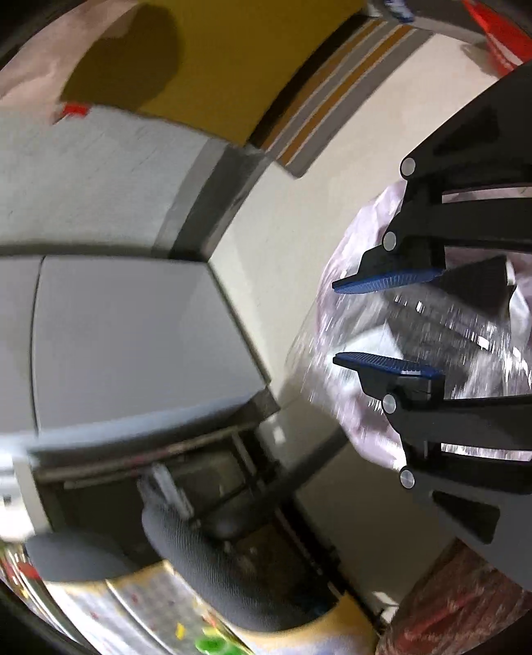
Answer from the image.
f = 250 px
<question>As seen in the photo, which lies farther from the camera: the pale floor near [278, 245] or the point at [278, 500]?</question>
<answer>pale floor near [278, 245]</answer>
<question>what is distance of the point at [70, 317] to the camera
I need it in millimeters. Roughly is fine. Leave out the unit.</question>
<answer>438</answer>
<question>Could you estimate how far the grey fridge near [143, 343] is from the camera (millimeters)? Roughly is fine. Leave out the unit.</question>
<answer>538</answer>
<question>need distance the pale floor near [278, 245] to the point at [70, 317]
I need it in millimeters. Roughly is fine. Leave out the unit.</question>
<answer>577</answer>
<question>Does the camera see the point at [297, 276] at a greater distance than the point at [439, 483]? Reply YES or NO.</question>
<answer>YES</answer>
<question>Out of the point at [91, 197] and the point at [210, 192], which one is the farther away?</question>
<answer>point at [210, 192]</answer>
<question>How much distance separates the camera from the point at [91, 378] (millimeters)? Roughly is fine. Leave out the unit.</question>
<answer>401</answer>
